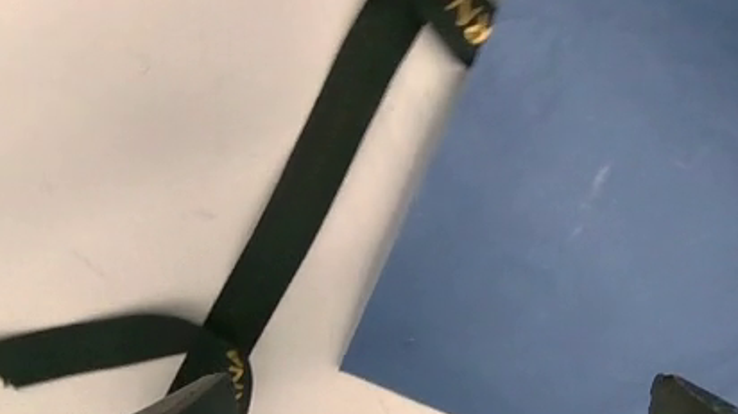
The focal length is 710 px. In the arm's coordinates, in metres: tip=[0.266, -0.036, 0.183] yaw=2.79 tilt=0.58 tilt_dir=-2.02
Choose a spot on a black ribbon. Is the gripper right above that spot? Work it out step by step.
Black ribbon: at (394, 15)
Where the gripper would land: (419, 234)
Offset right in the image ~ -0.009 m
Offset up in the image ~ 0.087 m
Image right, in the arm's axes = (cos(yaw), sin(yaw)) = (cos(2.79), sin(2.79)) = (-0.939, 0.344)
Image up, in the arm's axes = (-sin(yaw), cos(yaw)) = (-0.344, -0.939)
Move = offset right * image right + offset up * image up = -0.009 * (-0.939, 0.344) + 0.087 * (-0.344, -0.939) = (-0.021, -0.085) m
Target = tip + move = (0.266, -0.036) + (-0.021, -0.085) = (0.245, -0.121) m
Distance to move = sqrt((-0.021)**2 + (-0.085)**2) = 0.088 m
Lined up (within 0.02 m)? 0.088 >= 0.02, so no
